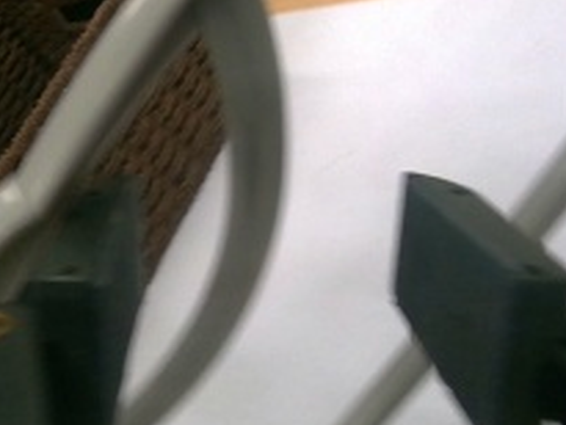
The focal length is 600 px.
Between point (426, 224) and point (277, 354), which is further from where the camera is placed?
point (277, 354)

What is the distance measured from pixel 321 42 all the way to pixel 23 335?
369mm

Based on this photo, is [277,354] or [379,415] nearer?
[379,415]

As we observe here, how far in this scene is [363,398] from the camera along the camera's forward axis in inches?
10.11

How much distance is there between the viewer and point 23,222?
9.0cm

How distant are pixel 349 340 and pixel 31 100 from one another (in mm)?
403

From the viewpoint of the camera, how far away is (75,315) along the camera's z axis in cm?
7.1

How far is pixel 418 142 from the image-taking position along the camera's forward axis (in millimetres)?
320

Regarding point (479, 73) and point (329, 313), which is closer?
point (329, 313)

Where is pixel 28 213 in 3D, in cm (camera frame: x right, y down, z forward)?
(-4.0, 0.0, 9.0)

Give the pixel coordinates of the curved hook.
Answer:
(247, 114)

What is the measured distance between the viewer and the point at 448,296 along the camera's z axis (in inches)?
3.59

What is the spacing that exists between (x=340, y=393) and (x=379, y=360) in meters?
0.022

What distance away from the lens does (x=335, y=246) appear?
1.021 feet

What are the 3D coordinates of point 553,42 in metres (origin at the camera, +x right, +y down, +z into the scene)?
(0.133, -0.085, 0.311)

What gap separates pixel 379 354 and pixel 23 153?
0.661 feet

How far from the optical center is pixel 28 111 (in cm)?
53.6

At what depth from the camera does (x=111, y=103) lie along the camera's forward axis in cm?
8.8
